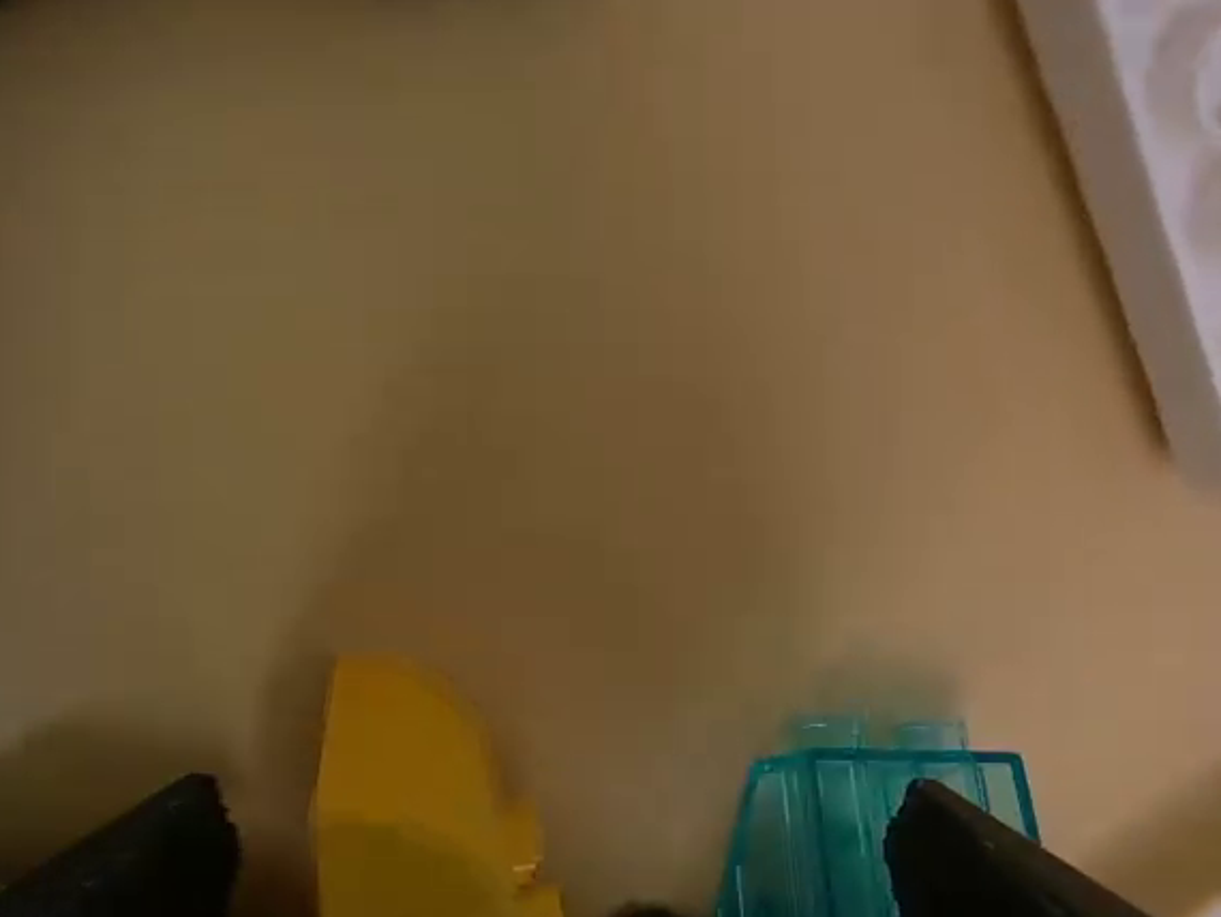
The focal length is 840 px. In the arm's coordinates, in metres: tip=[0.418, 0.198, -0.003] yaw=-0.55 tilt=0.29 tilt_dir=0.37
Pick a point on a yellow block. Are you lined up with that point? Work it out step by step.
Yellow block: pixel (412, 868)
Where the gripper would land: (534, 753)
Gap right in the image ≈ -0.017 m
Gap up in the image ≈ 0.007 m (measured parallel to the ground, though from here the point appears below the landing spot)
Image right, in the arm's axes = (cos(yaw), sin(yaw)) = (cos(-0.55), sin(-0.55)) = (0.853, -0.523)
Image up, in the arm's axes = (-sin(yaw), cos(yaw)) = (0.523, 0.853)
Move = gap right × image right + gap up × image up = -0.017 × (0.853, -0.523) + 0.007 × (0.523, 0.853) = (-0.011, 0.015) m
Goal = tip + move = (0.418, 0.198) + (-0.011, 0.015) = (0.407, 0.213) m
Distance to move = √((-0.011)² + 0.015²) = 0.019 m
Lined up (within 0.02 m)? 0.019 < 0.02, so yes
